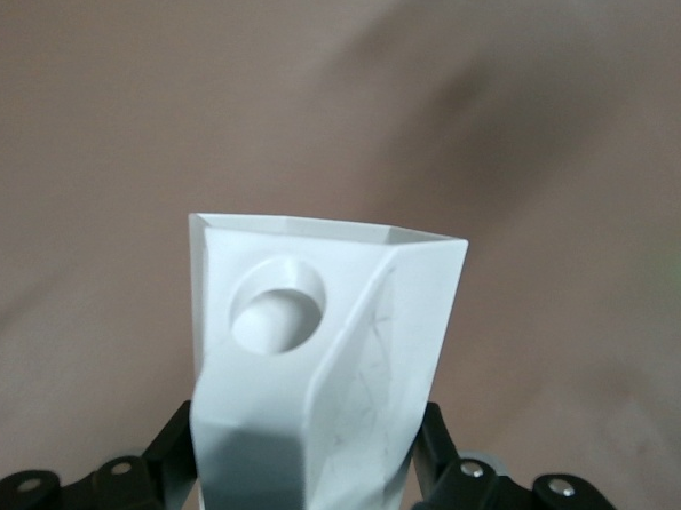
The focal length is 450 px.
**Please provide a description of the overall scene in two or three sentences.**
A white, faceted object with an open top and a round recess in its front face stands between two black gripper fingers at the bottom of the view. The background is a blurred, brownish surface with soft, darker patches.

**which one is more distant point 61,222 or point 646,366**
point 646,366

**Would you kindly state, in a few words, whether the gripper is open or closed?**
Open, around an object.

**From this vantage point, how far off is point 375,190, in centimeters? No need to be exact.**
51 cm

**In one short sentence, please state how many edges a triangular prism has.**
A triangular prism has nine edges.

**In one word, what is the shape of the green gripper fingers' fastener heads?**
Round, though the fingers are black.

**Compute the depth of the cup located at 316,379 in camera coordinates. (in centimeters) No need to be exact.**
11 cm

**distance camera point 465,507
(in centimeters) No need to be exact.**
9 cm

